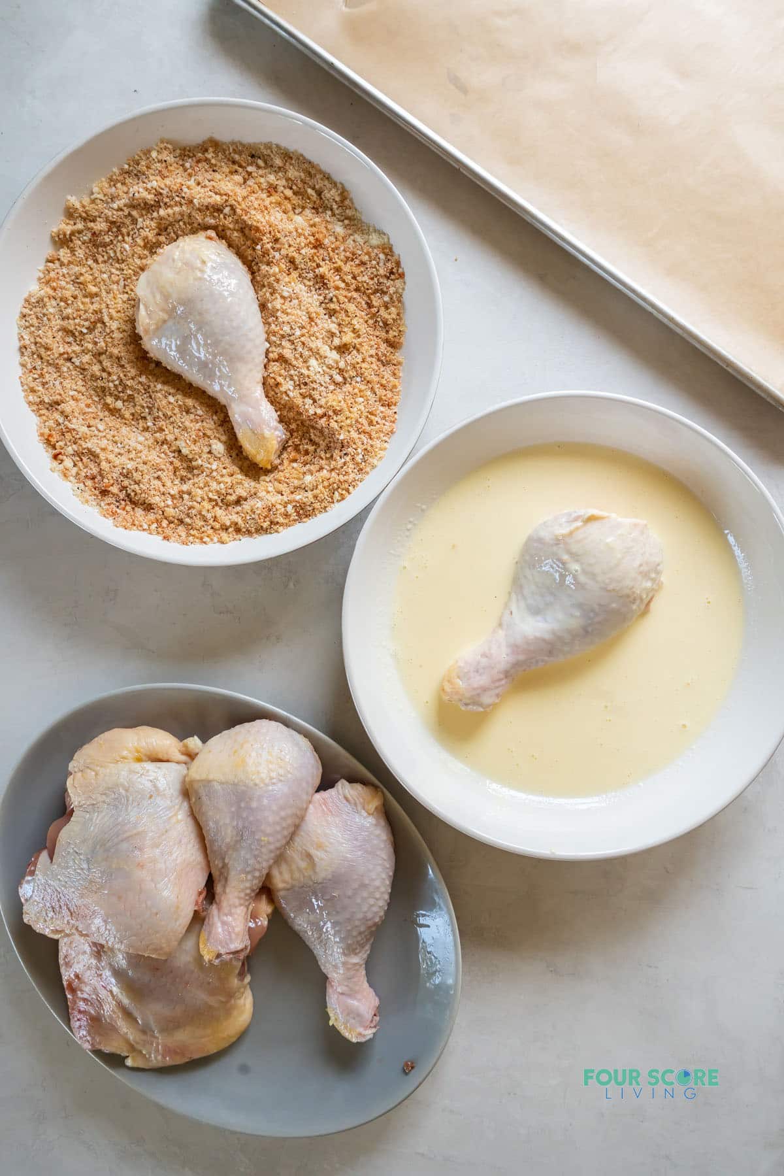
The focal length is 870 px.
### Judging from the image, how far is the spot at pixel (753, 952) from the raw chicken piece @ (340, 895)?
roughly 23.2 cm

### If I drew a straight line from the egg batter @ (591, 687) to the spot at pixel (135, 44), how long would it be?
roughly 40.7 cm

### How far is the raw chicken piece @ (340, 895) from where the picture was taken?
roughly 41.9 cm

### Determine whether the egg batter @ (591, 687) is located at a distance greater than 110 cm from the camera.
nope

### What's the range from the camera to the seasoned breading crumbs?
roughly 42.4 cm

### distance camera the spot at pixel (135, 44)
roughly 45.3 cm

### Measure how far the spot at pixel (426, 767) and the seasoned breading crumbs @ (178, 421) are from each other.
roughly 21.0 cm

